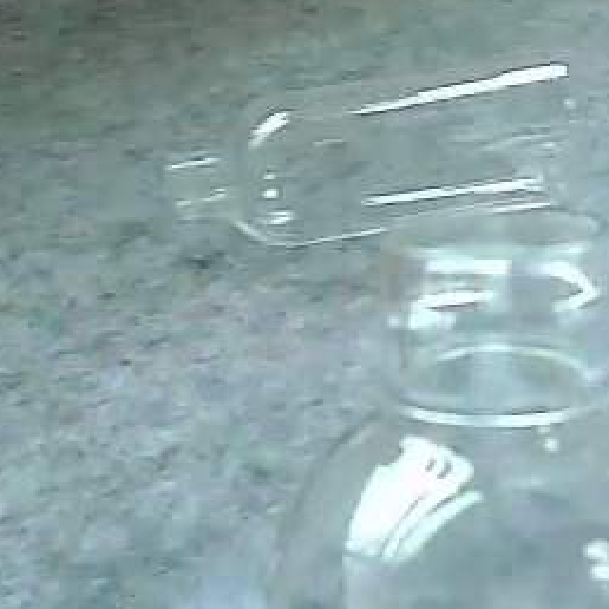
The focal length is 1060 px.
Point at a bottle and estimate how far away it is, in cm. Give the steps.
Pixel: (338, 161)
Edge pixels: (170, 190), (568, 124)
Size in the image = √((568 - 170)² + (190 - 124)²) = 403 px
True size ≈ 13.0 cm
Distance = focal length · true size / size in the image = 1060 · 13.0 / 403 = 34.2 cm
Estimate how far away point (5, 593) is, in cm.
23.7
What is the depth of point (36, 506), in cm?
25.3
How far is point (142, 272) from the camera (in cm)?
30.7
